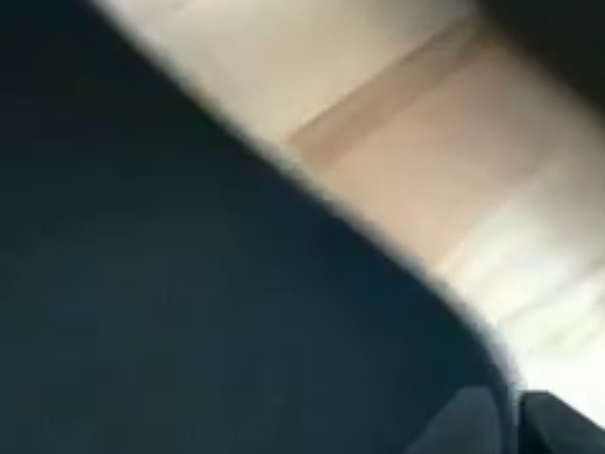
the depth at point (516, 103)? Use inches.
About 7.8in.

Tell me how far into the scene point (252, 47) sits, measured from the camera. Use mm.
About 202mm.

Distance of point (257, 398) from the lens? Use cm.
About 12.6cm.

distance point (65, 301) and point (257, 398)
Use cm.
About 3.5cm.

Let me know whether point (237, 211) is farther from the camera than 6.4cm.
Yes.

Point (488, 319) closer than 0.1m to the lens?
No.

